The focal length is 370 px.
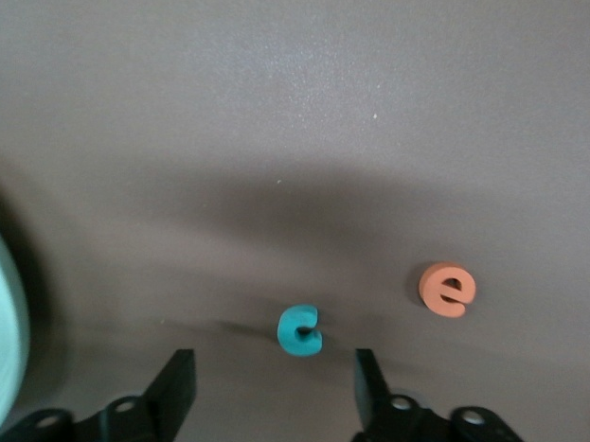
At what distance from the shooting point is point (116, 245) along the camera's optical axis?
0.18m

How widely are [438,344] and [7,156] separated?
0.23 meters

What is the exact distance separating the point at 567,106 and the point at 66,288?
257 millimetres

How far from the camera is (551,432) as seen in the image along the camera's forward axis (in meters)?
0.20

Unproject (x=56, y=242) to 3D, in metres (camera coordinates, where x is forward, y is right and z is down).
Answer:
(0.184, -0.120, 0.011)

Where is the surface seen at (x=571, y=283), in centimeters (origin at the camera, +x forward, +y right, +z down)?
(18.2, 13.9, 3.2)

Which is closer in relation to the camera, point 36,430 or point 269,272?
point 36,430

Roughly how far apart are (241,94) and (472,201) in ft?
0.39

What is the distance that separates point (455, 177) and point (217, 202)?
11.4 cm

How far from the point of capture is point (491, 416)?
0.333ft

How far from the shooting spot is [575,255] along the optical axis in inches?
7.03

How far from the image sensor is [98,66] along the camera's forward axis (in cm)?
16.6

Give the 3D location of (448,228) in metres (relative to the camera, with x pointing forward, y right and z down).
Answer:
(0.177, 0.075, 0.004)

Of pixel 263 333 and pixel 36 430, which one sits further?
pixel 263 333

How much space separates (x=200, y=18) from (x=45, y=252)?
13.7 centimetres

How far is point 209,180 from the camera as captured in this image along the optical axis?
0.18 meters

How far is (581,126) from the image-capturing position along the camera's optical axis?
165 millimetres

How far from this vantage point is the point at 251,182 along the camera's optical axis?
0.17 meters

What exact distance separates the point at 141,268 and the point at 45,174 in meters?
0.06

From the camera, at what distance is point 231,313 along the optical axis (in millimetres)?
191
